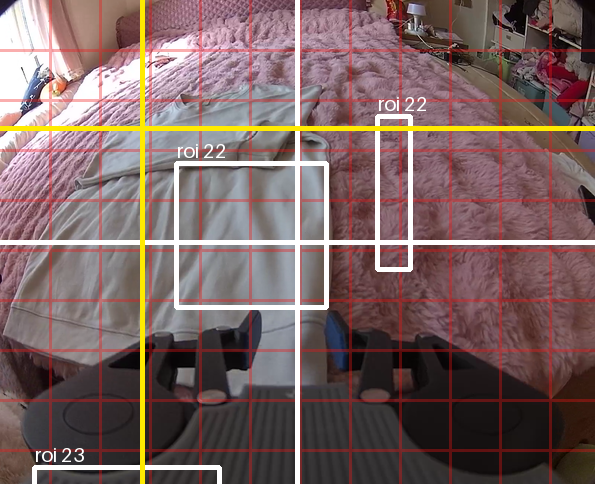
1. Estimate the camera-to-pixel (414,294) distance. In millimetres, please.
approximately 196 mm
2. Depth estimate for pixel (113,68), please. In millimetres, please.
approximately 1237 mm
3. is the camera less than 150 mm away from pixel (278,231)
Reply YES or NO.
NO
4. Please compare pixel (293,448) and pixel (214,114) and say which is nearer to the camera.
pixel (293,448)
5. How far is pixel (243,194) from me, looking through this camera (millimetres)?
approximately 307 mm
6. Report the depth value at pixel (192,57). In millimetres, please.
approximately 1178 mm
